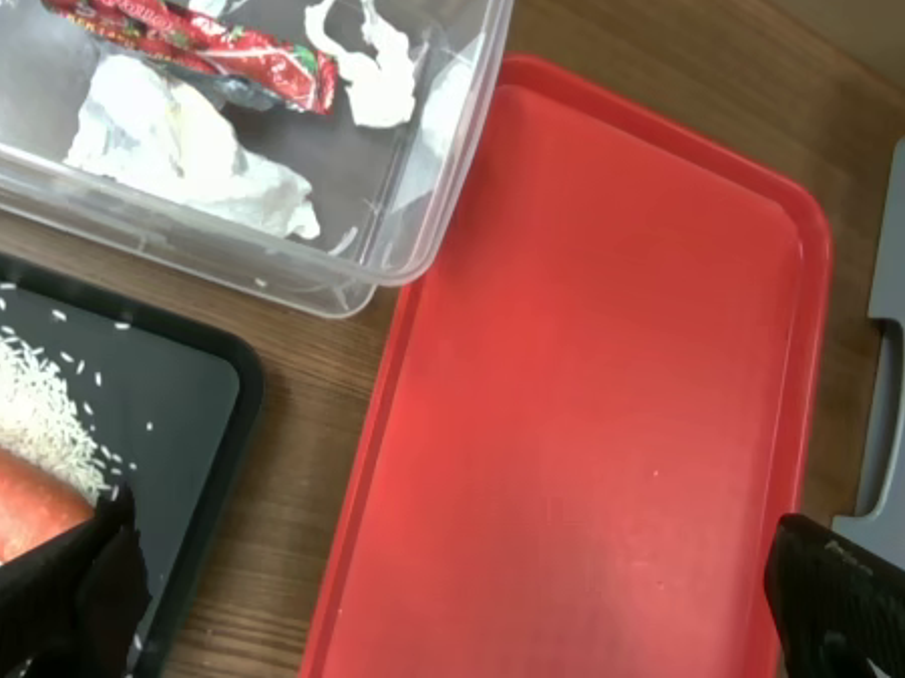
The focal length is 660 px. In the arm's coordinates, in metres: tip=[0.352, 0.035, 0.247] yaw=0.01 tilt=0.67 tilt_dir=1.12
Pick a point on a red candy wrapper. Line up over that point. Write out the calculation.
Red candy wrapper: pixel (184, 29)
Going straight down, the gripper lands at: (283, 445)
Gap right in the image ≈ -0.059 m
Gap up in the image ≈ 0.196 m
Image right, in the arm's axes = (cos(yaw), sin(yaw)) = (cos(0.01), sin(0.01)) = (1.000, 0.010)
Image up, in the arm's axes = (-sin(yaw), cos(yaw)) = (-0.010, 1.000)
Move = gap right × image right + gap up × image up = -0.059 × (1.000, 0.010) + 0.196 × (-0.010, 1.000) = (-0.061, 0.195) m
Goal = tip + move = (0.352, 0.035) + (-0.061, 0.195) = (0.291, 0.230) m
Distance to move = √((-0.061)² + 0.195²) = 0.204 m
Lined up to begin with (within 0.02 m)? 0.204 ≥ 0.02, so no
